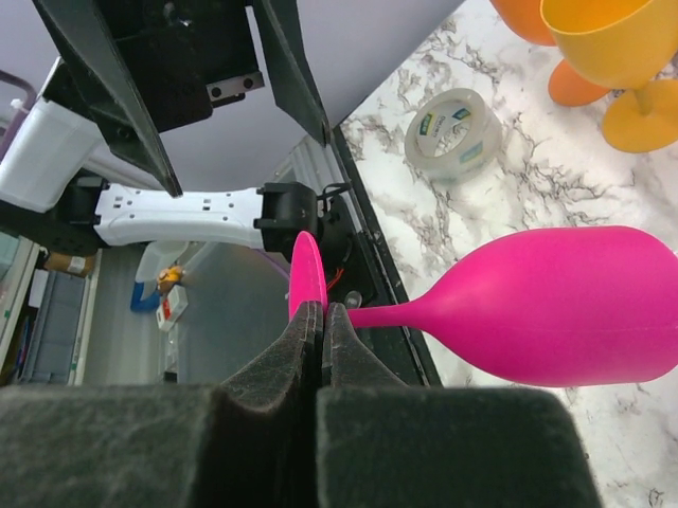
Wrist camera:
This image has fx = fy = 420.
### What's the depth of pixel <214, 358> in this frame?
The camera is 29.7 in from pixel <214, 358>.

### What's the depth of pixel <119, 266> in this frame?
The camera is 111.0 in from pixel <119, 266>.

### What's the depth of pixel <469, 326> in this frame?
The camera is 7.0 in from pixel <469, 326>.

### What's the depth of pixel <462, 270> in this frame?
The camera is 7.4 in from pixel <462, 270>.

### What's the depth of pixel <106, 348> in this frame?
The camera is 94.5 in from pixel <106, 348>.

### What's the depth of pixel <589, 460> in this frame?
The camera is 12.8 in from pixel <589, 460>.

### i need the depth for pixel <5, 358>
Its depth is about 67.7 in.

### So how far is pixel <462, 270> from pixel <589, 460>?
Approximately 9.9 in.

